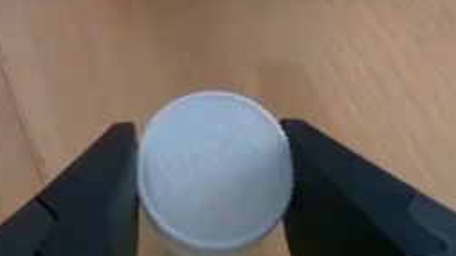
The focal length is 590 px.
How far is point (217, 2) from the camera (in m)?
0.181
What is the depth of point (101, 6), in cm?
17.7
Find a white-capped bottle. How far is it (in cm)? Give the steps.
Location: (213, 170)
Endpoints: (189, 95), (241, 251)
Span in the image = √((241 − 189)² + (251 − 95)²) = 164 px
Physical span ≈ 2.6 cm
Depth = focal length × physical span ÷ span in the image = 590 × 2.6 ÷ 164 = 9.4 cm
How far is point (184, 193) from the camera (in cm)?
9.2
